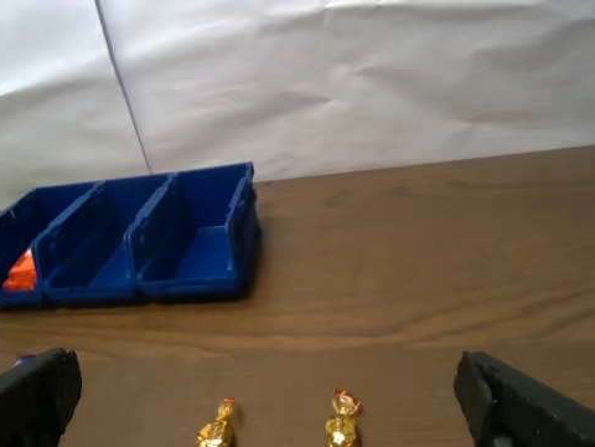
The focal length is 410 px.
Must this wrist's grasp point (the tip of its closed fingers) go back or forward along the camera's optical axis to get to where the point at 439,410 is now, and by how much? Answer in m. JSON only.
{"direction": "forward", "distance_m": 0.166}

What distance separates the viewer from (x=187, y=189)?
475mm

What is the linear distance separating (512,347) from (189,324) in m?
0.26

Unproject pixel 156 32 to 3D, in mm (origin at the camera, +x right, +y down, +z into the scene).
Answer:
(-180, -242, 506)

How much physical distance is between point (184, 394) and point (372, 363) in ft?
0.47

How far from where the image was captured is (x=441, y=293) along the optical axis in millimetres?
360

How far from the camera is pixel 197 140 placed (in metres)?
0.57

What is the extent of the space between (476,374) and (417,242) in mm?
346

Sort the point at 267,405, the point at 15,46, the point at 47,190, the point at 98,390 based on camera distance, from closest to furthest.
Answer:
the point at 267,405 → the point at 98,390 → the point at 47,190 → the point at 15,46

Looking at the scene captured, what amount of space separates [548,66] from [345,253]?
0.37 m

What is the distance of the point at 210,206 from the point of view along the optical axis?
19.22 inches

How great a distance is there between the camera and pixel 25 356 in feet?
1.15

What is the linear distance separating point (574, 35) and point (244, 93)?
1.357 ft

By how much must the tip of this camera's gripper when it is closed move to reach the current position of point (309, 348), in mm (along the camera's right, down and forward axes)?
(15, 68, 224)

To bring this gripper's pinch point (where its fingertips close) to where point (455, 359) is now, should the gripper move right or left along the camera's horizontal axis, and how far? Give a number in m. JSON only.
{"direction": "right", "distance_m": 0.119}

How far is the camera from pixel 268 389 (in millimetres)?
294

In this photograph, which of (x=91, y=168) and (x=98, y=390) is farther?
(x=91, y=168)

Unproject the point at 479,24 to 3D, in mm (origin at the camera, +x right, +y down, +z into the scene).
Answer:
(222, -244, 513)

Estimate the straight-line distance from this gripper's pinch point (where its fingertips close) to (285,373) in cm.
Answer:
22.2

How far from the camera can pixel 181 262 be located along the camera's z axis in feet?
1.46

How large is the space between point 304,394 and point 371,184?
1.138ft

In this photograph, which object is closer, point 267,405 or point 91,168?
point 267,405

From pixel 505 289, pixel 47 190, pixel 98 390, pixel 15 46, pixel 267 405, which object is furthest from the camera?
pixel 15 46

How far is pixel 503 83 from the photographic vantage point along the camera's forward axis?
0.55 metres

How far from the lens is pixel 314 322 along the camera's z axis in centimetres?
34.8

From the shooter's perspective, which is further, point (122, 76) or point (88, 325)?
point (122, 76)

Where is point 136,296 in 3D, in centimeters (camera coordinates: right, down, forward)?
(-15.4, 6.9, 37.8)
